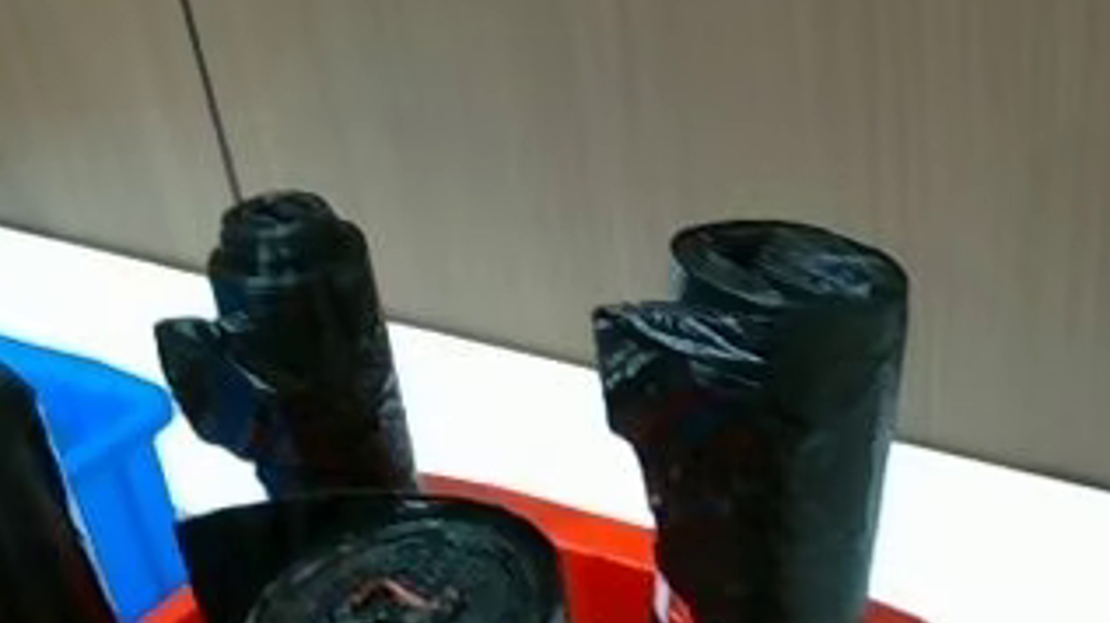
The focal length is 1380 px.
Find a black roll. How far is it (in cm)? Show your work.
Pixel: (288, 379)
Endpoints: (168, 380), (383, 331)
Apparent size = √((383 - 168)² + (380 - 331)²) = 221 px
True size ≈ 5.3 cm
Distance = focal length · true size / apparent size = 1380 · 5.3 / 221 = 33.1 cm
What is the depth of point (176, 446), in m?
0.56
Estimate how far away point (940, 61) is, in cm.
41.1
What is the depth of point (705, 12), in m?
0.46
